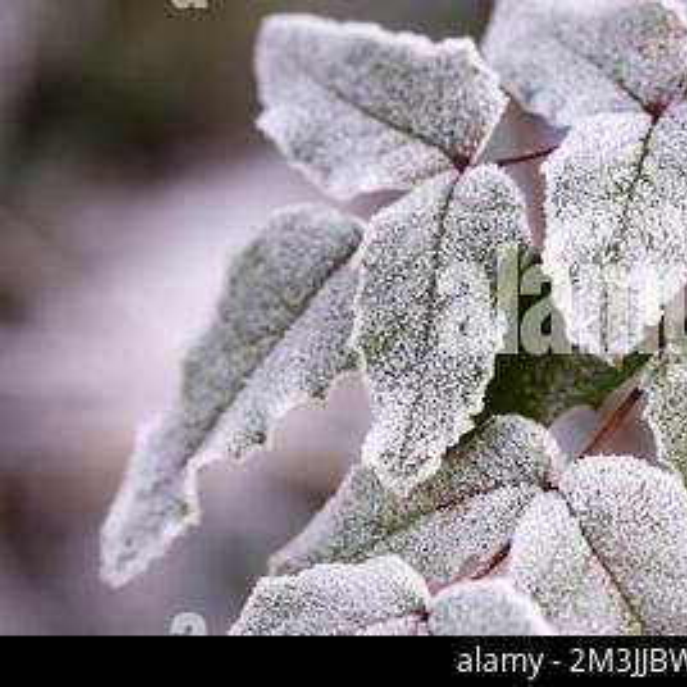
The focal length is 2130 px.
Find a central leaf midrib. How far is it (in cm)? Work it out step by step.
Pixel: (429, 303)
Endpoints: (406, 449), (457, 178)
Apparent size = √((457 − 406)² + (449 − 178)²) = 276 px
True size ≈ 3.6 cm
Depth = focal length × true size / apparent size = 2130 × 3.6 / 276 = 27.8 cm
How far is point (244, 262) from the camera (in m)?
0.309
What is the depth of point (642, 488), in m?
0.264
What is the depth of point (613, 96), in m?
0.288
